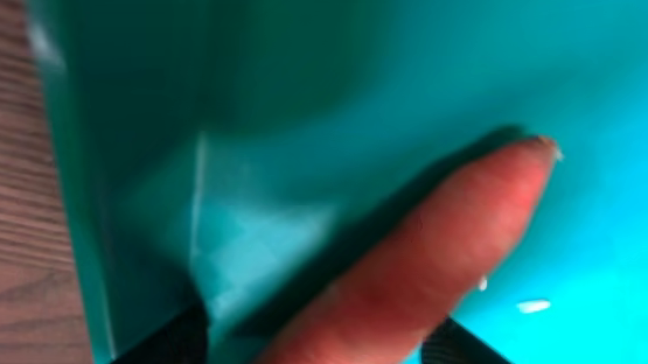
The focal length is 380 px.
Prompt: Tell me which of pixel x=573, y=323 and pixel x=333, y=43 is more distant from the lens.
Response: Pixel x=573, y=323, by depth.

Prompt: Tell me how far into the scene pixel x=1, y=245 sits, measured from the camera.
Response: Maybe 0.080 m.

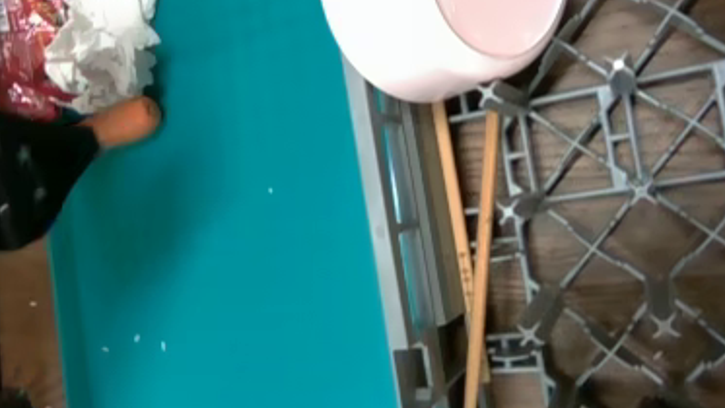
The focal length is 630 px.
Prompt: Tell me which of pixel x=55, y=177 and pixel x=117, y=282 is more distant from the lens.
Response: Pixel x=117, y=282, by depth.

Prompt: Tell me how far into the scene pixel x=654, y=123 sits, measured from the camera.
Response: Maybe 0.323 m.

